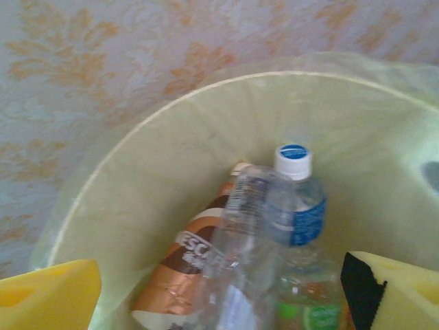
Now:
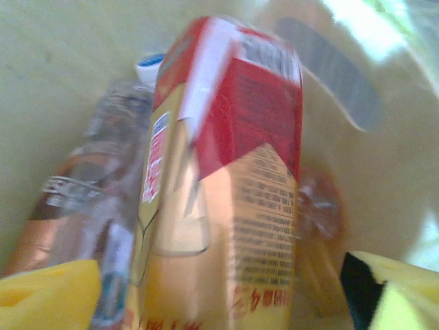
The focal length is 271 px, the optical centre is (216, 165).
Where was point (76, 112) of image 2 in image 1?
[215, 177]
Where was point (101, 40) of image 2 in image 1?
[259, 132]
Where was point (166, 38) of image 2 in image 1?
[313, 140]
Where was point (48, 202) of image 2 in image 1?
[182, 255]
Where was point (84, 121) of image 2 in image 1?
[217, 184]
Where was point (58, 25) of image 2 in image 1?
[233, 119]
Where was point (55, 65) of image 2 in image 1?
[216, 144]
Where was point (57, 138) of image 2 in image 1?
[195, 196]
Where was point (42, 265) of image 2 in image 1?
[169, 310]
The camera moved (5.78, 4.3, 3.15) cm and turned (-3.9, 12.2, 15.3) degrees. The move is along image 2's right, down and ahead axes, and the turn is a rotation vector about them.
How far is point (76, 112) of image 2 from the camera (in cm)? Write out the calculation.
Same point in image 1: (215, 177)
Lens distortion: small
Corrected for the turn = (215, 177) rotated by (3.9, -12.2, -15.3) degrees = (158, 166)
Parallax in x = 158 - 76 = 82 px
Pixels from centre = 158 - 216 = -58 px
Depth = (focal length * move right - pixels from centre * move ahead) / parallax = (271 * 5.78 - (-58) * 3.15) / 82 = (1566.38 - (-182.7)) / 82 = 1749.08 / 82 = 21.3 cm
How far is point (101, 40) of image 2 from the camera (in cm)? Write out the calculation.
Same point in image 1: (259, 132)
Lens distortion: small
Corrected for the turn = (259, 132) rotated by (3.9, -12.2, -15.3) degrees = (189, 111)
Parallax in x = 189 - 101 = 88 px
Pixels from centre = 189 - 216 = -27 px
Depth = (focal length * move right - pixels from centre * move ahead) / parallax = (271 * 5.78 - (-27) * 3.15) / 88 = (1566.38 - (-85.05)) / 88 = 1651.43 / 88 = 18.8 cm
